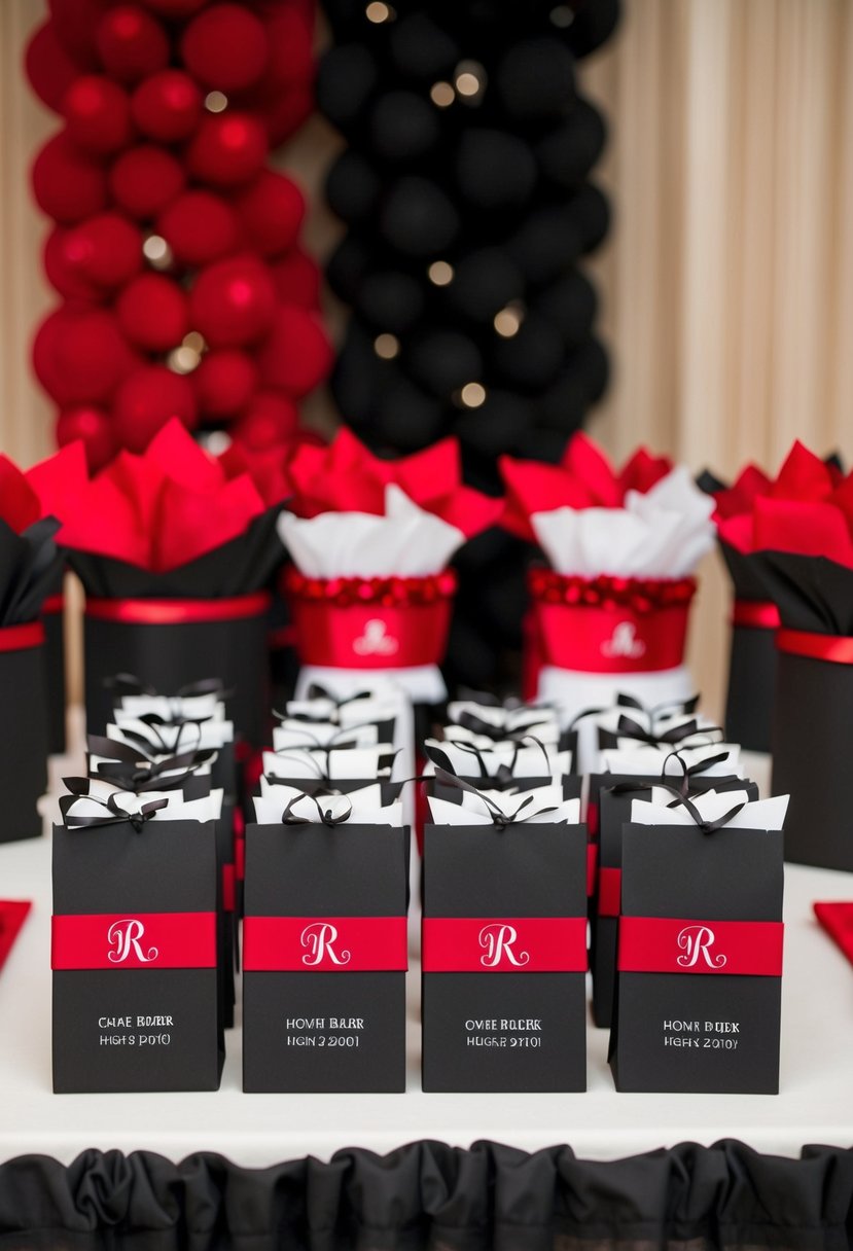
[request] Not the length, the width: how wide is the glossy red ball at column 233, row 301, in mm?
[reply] I'd say 136 mm.
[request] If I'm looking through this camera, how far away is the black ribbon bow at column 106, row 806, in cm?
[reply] I'd estimate 150.3 cm.
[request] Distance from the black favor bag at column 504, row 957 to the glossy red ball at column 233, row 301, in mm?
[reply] It comes to 1417 mm.
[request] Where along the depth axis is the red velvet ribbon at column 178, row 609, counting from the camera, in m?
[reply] It's 2.016 m away.
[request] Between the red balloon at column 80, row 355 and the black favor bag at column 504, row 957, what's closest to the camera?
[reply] The black favor bag is closest.
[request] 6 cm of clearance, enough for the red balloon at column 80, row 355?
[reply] no
